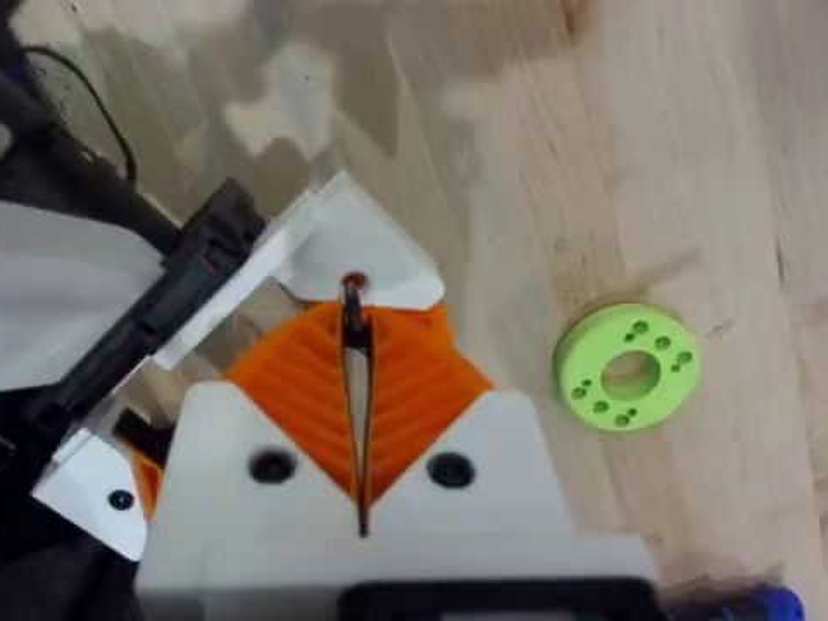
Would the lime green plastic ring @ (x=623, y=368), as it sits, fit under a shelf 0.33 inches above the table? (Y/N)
N
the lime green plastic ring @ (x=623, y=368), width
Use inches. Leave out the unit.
3.3
